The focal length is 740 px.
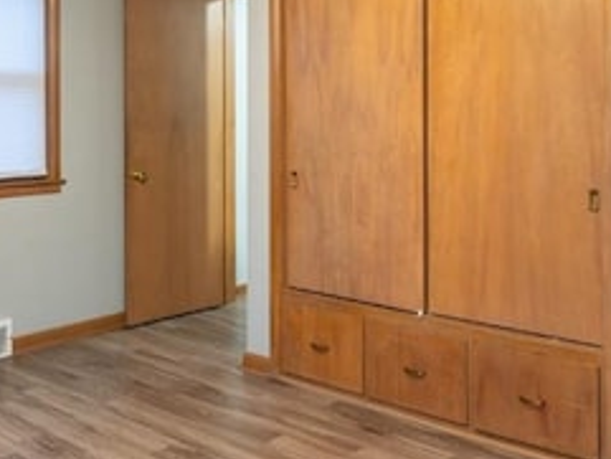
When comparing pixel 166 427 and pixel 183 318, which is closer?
pixel 166 427

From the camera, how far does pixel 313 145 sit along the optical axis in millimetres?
3429

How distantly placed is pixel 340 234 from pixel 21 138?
6.18 ft

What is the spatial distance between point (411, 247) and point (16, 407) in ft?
6.05

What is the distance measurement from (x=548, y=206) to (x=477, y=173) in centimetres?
31

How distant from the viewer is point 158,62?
4.46 m

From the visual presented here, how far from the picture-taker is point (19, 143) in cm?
398

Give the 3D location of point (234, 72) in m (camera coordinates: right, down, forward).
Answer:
(-0.49, -1.11, 5.00)

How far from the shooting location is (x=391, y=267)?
3223mm

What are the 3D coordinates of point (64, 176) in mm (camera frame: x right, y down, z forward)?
(-1356, -320, 4169)

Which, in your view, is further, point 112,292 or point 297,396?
point 112,292

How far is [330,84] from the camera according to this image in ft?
10.8

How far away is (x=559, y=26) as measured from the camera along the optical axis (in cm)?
259

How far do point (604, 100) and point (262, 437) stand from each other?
1.82 meters

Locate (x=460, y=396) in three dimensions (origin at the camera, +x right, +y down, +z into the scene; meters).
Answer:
(0.62, 0.65, 3.06)

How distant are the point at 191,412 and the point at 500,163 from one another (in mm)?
1674

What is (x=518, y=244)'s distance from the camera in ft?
9.23

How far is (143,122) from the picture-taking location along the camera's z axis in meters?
4.45

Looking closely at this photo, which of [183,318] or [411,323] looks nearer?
[411,323]

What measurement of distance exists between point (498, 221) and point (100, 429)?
1.78 meters

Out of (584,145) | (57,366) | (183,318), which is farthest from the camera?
(183,318)

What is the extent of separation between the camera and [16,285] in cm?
401

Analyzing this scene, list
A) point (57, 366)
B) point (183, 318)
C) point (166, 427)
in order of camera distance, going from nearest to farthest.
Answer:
point (166, 427), point (57, 366), point (183, 318)
